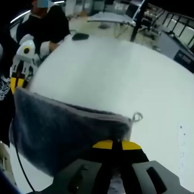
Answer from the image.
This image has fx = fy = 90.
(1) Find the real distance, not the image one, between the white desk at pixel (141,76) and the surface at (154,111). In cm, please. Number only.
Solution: 13.4
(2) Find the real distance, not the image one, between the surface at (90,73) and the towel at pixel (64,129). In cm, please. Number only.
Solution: 18.1
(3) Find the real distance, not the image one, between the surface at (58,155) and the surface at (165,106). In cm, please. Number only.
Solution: 33.1
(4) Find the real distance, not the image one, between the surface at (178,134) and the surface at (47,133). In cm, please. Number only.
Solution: 38.2
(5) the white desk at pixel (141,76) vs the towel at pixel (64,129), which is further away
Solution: white desk
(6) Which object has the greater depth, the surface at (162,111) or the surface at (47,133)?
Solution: surface at (162,111)
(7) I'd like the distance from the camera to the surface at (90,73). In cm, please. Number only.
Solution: 26.8
